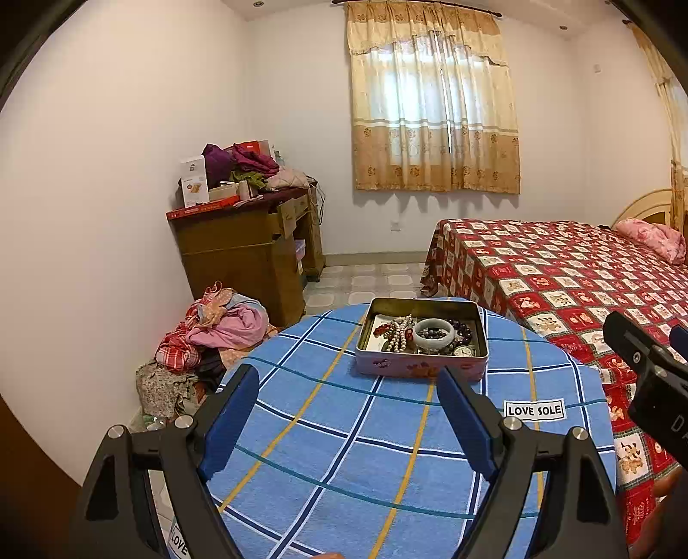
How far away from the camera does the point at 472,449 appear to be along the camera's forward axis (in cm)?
7.2

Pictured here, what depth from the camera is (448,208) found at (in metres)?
2.151

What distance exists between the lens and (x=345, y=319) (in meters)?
0.527

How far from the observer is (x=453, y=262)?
116.3 cm

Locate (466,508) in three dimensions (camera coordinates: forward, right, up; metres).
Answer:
(0.185, 0.123, -0.217)

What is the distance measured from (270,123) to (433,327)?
91.06 inches

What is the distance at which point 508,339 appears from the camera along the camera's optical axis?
1.331 feet

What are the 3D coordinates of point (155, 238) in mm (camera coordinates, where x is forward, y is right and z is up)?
(1056, -963, 290)

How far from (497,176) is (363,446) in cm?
240.5

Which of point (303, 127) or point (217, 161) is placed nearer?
point (217, 161)

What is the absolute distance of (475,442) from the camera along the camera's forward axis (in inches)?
2.81

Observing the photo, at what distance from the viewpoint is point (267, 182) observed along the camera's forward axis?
1486 millimetres

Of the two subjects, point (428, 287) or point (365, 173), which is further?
point (365, 173)

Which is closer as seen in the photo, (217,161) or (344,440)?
(344,440)

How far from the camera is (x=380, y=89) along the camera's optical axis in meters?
1.678

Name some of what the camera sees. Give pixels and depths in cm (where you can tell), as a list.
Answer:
- blue checked cloth (366, 452): 27.1 cm
- pale jade bangle (434, 333)
- pink metal tin (422, 370): 36.6 cm

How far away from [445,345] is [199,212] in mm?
1246

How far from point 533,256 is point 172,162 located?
180.1cm
